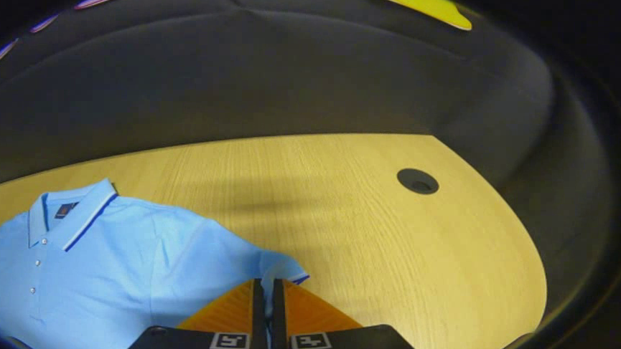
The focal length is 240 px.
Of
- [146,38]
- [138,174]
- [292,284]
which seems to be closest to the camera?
[292,284]

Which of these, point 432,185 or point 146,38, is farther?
point 432,185

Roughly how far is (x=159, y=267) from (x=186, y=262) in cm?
2.5

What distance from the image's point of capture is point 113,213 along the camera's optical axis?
7.08 inches

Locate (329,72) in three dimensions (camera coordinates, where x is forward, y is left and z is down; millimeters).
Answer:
(272, -31, -151)

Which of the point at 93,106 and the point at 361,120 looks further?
the point at 361,120

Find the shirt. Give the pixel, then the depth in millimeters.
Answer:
[92,266], 124 millimeters

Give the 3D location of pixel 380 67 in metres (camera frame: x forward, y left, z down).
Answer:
(0.279, -0.104, -0.168)

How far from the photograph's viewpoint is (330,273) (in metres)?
0.171

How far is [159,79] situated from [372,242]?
12.37 inches

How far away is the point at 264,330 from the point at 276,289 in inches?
1.57

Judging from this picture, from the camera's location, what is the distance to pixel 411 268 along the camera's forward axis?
0.589 feet

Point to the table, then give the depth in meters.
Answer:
(380, 251), 0.193 meters

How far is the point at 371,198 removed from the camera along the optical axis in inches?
9.81

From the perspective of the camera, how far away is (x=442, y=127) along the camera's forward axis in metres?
0.402

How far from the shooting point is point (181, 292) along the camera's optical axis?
0.129m

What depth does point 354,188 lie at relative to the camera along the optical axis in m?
0.261

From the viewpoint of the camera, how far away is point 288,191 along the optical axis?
246 millimetres

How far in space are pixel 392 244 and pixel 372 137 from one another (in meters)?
0.220
